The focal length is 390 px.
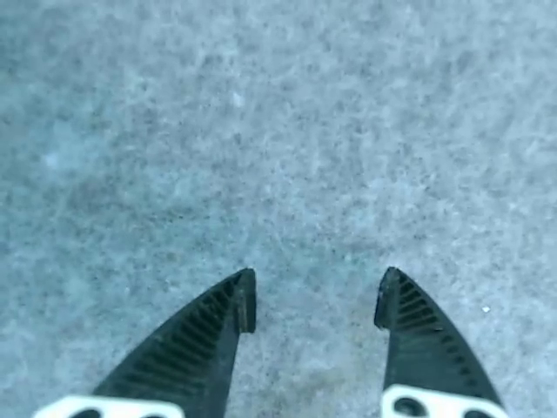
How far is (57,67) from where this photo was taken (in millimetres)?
112

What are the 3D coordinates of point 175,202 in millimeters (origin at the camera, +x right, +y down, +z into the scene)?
(-34, -2, 119)

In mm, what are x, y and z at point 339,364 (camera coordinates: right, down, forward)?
(17, 50, 128)

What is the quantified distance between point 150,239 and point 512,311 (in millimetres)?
119

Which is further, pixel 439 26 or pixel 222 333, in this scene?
pixel 439 26

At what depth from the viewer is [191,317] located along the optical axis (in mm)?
99

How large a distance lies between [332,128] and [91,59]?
72mm

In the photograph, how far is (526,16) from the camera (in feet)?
0.396

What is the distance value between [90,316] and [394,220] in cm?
9.9

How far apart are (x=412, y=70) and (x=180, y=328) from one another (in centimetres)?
9.9

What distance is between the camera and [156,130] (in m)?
0.115

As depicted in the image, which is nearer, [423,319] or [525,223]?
[423,319]

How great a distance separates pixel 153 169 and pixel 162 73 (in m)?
0.028

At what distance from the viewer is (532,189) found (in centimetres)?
12.7

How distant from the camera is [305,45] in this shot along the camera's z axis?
0.117m

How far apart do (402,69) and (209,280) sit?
0.088 m

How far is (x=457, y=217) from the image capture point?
126mm

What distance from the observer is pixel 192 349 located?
0.091 m

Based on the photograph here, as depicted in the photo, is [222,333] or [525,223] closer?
[222,333]

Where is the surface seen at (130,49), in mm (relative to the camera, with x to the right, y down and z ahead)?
(-45, -46, 113)

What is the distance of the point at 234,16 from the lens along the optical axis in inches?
4.49
